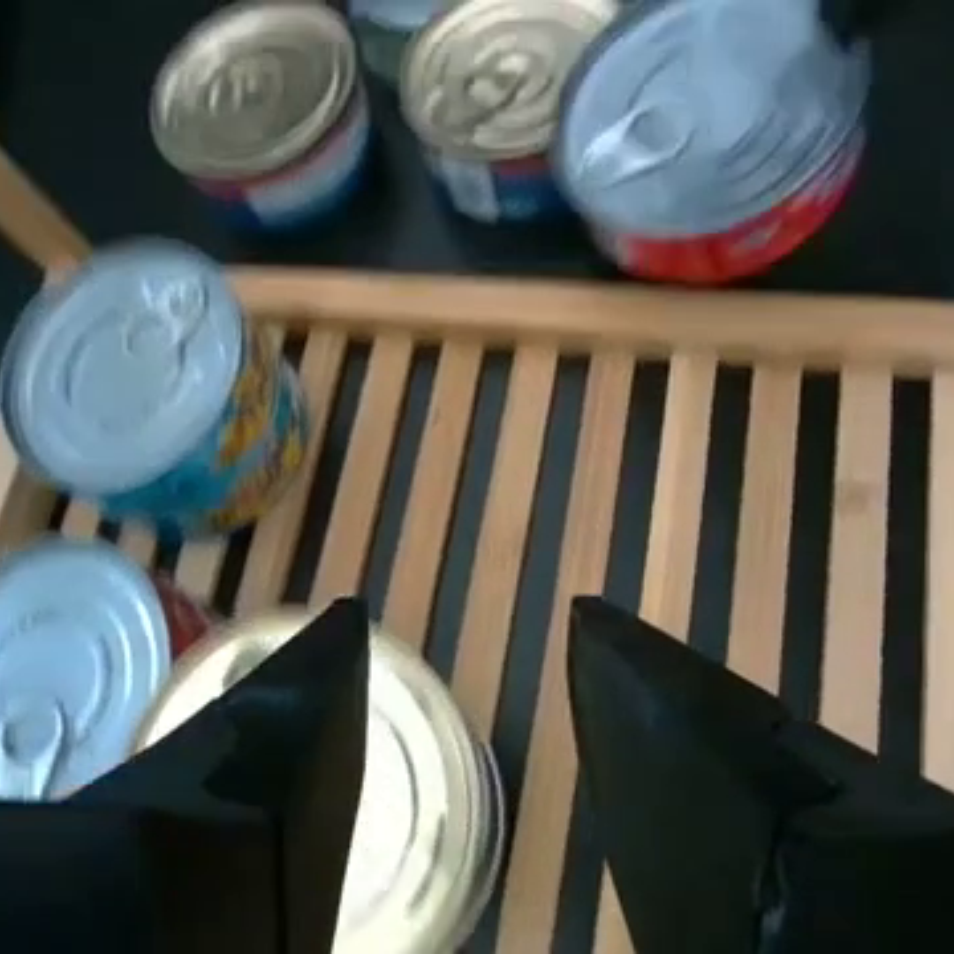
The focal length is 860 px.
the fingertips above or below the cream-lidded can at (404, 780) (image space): above
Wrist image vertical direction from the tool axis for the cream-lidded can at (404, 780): down
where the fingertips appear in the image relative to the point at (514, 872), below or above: above
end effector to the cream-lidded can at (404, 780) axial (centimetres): 8.8
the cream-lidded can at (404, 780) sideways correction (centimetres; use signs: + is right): -0.9
